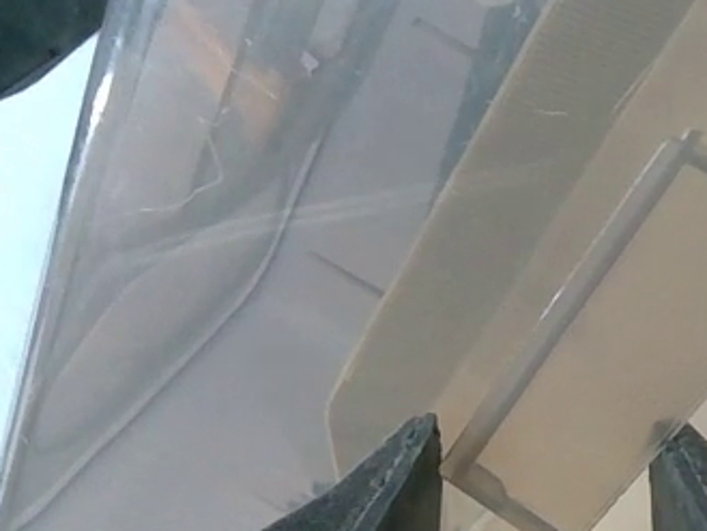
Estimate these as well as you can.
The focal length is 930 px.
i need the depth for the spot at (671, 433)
It's roughly 0.132 metres from the lens.
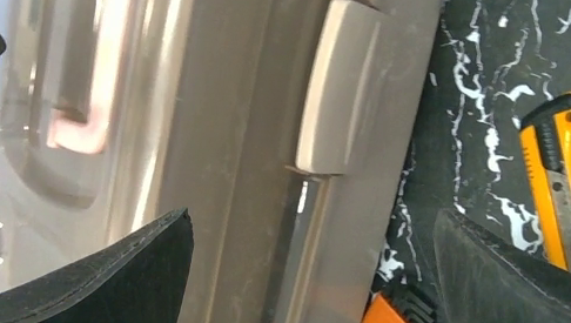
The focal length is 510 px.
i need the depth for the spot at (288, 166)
It's roughly 0.279 metres from the lens.
